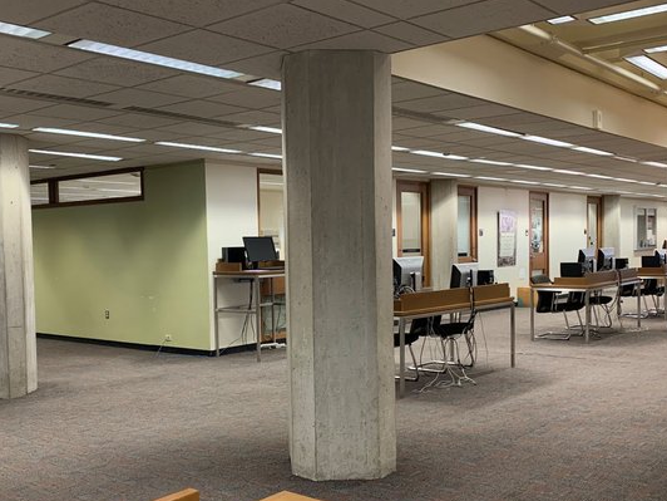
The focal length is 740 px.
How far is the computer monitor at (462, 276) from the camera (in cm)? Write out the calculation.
Edge pixels: (450, 276), (478, 276)
True size ≈ 34.2 cm
Size in pixels = 478 - 450 = 28 px
Distance = focal length × true size / size in pixels = 740 × 34.2 / 28 = 903.9 cm
